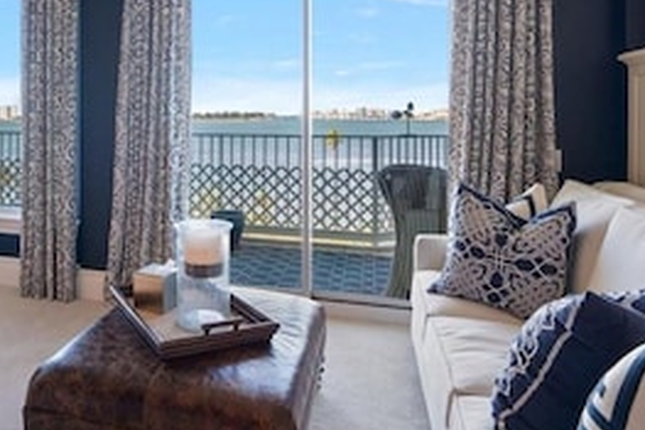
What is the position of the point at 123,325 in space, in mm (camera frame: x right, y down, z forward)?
(-765, 408, 2163)

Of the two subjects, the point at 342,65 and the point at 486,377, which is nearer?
the point at 486,377

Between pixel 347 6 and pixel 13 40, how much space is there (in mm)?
2482

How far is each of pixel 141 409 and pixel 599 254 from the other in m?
1.78

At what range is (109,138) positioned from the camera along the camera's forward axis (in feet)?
12.2

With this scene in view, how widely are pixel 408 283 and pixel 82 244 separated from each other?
214 cm

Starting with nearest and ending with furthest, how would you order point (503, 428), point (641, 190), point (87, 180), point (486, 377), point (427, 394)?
point (503, 428) < point (486, 377) < point (427, 394) < point (641, 190) < point (87, 180)

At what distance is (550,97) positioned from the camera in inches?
133

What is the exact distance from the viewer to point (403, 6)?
381 cm

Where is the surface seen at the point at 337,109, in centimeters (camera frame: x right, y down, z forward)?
(6, -74, 401)

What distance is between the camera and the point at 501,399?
5.63 feet

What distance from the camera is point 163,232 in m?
3.65

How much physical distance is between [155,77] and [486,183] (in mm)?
2009

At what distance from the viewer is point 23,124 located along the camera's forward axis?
11.7ft

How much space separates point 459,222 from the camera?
108 inches

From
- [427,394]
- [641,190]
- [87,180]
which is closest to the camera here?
[427,394]

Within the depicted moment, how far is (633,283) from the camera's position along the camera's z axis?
7.34 feet

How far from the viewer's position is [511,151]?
3.43m

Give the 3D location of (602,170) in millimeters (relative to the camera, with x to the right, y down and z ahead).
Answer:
(1373, -291, 3516)

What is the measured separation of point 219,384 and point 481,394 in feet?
2.44

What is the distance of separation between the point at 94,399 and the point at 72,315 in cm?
190

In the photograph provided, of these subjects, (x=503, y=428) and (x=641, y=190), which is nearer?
(x=503, y=428)
